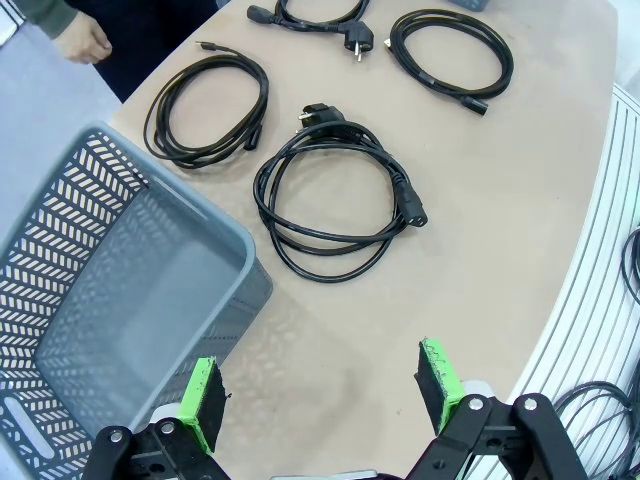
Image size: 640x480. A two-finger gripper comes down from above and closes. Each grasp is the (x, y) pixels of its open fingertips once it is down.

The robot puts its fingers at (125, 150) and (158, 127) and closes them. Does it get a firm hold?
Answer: No

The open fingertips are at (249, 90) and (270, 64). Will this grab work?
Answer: Yes

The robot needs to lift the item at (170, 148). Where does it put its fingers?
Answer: [[139, 148], [174, 127]]

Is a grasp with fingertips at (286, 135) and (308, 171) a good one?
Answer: Yes

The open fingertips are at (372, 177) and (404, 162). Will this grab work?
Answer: Yes

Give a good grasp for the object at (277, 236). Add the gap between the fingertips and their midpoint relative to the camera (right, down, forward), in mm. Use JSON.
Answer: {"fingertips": [[342, 168], [386, 135]], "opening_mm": 65, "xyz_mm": [41, -115, 374]}

